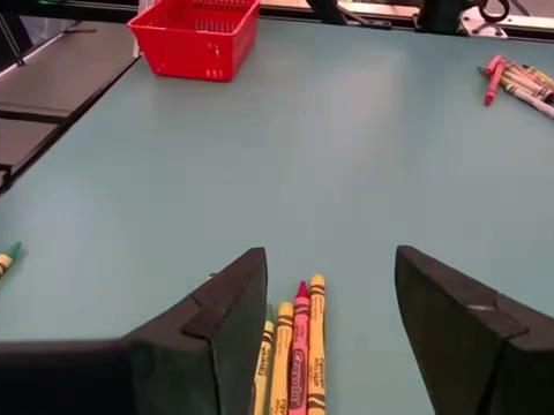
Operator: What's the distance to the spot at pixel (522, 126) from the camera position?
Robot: About 35.4 cm
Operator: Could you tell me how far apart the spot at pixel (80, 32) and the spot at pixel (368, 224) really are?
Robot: About 295.1 cm
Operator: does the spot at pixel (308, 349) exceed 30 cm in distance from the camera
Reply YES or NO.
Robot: NO
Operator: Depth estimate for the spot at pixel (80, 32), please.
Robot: About 257.0 cm
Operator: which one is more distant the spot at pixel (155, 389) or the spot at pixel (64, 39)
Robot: The spot at pixel (64, 39)
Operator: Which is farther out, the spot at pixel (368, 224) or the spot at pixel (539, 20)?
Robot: The spot at pixel (539, 20)
